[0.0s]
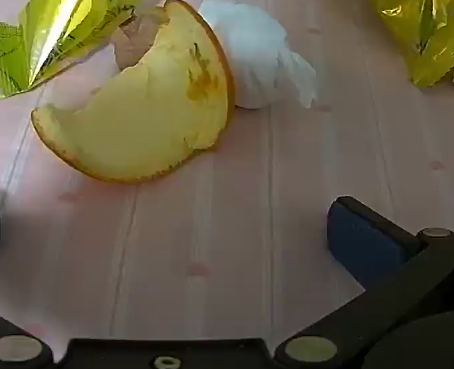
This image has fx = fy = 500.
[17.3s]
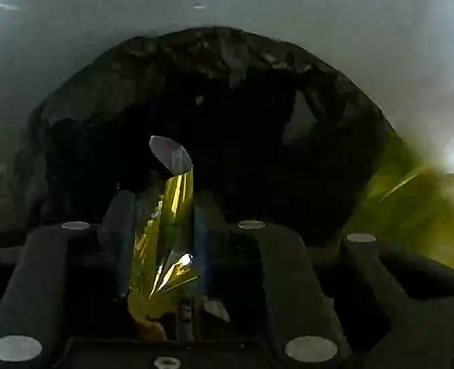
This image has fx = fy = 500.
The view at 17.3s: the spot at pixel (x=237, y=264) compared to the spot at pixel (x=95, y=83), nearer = The spot at pixel (x=237, y=264).
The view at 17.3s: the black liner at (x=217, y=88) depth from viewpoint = 30.9 centimetres.
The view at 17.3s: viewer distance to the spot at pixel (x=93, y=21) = 27.4 centimetres.
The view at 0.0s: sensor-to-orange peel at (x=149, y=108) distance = 15.1 centimetres.
